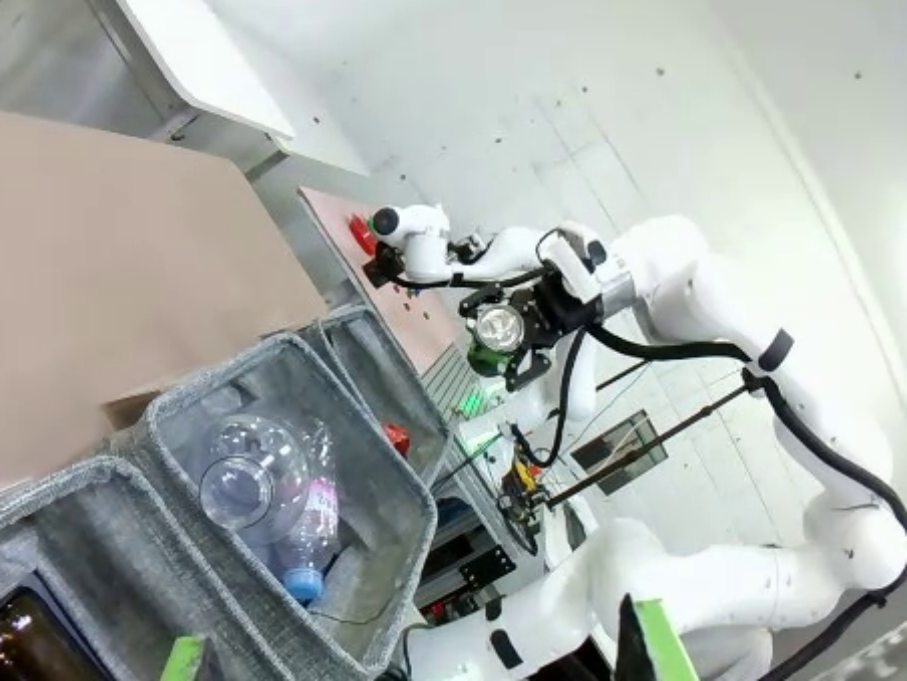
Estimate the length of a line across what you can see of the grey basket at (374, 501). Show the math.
True span ≈ 22.3 cm
Edge pixels: (195, 375), (398, 629)
Span in the image = √((398 − 195)² + (629 − 375)²) = 325 px
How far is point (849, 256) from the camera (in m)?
2.881
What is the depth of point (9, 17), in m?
1.794
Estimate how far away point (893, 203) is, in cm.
232.3
